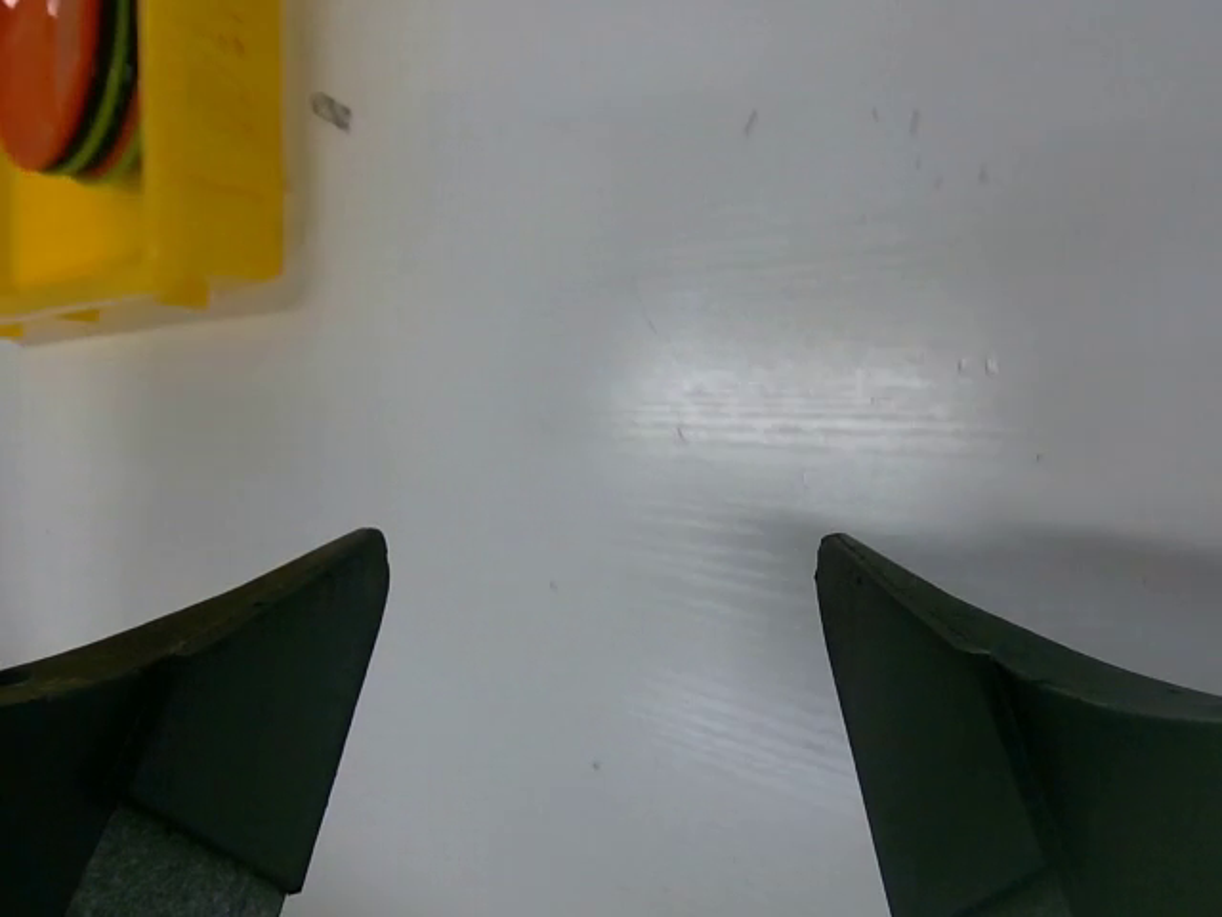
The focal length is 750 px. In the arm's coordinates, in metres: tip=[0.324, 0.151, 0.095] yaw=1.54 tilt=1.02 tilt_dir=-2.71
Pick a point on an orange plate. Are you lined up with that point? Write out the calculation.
Orange plate: pixel (48, 37)
Spot straight below the gripper: (773, 520)
Offset right in the image ≈ -0.348 m
Offset up in the image ≈ 0.219 m
Image right, in the arm's axes = (cos(yaw), sin(yaw)) = (cos(1.54), sin(1.54)) = (0.031, 1.000)
Image up, in the arm's axes = (-sin(yaw), cos(yaw)) = (-1.000, 0.031)
Move = offset right · image right + offset up · image up = -0.348 · (0.031, 1.000) + 0.219 · (-1.000, 0.031) = (-0.230, -0.341) m
Target = tip + move = (0.324, 0.151) + (-0.230, -0.341) = (0.094, -0.190) m
Length of the move = √((-0.230)² + (-0.341)²) = 0.411 m
Lined up (within 0.02 m)? 0.411 ≥ 0.02, so no
